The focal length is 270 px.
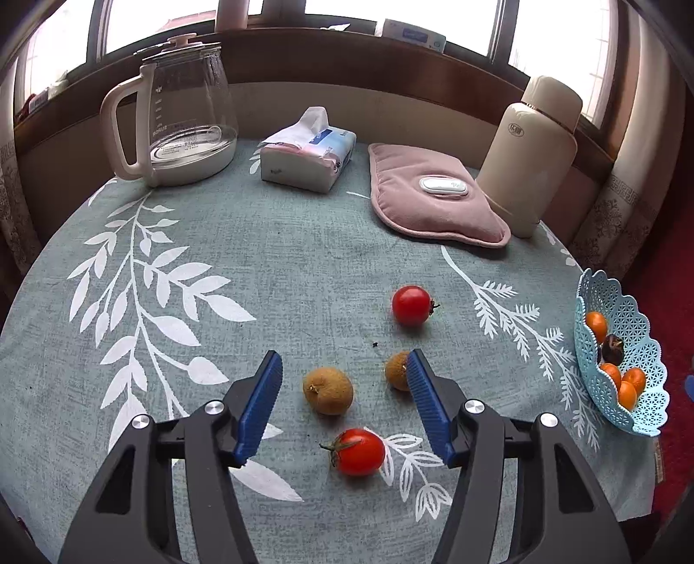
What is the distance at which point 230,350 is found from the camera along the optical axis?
0.524ft

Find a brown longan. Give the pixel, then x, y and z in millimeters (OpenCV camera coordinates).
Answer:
(328,390), at (-9, 55, 133)

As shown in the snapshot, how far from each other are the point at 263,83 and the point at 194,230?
354mm

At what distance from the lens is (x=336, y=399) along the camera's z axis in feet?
0.435

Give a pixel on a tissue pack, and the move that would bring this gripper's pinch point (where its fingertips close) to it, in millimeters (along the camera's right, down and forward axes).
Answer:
(308, 152), offset (-40, -186, 141)

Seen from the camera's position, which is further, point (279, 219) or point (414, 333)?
point (279, 219)

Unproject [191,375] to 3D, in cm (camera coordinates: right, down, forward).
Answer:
(-9.7, 5.7, 14.3)

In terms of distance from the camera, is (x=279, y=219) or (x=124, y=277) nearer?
(x=124, y=277)

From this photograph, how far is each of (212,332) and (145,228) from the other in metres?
0.154

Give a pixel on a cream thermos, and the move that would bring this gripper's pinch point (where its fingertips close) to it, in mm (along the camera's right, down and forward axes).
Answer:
(534,152), offset (246, -209, 118)

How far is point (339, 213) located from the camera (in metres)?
0.269

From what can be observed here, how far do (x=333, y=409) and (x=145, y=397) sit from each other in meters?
0.121

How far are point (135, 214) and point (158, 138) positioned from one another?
4.15 inches

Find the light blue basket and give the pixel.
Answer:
[642, 390]

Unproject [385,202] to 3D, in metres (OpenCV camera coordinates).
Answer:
(0.044, -0.089, 0.273)

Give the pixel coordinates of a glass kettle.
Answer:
[182, 117]

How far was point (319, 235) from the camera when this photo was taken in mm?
240

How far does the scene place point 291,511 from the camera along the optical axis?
0.334 ft

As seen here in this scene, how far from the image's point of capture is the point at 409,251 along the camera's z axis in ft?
0.812

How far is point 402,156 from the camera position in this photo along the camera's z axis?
33.8 centimetres

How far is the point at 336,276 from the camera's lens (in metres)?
0.217

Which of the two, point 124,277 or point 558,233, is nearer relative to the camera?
point 124,277
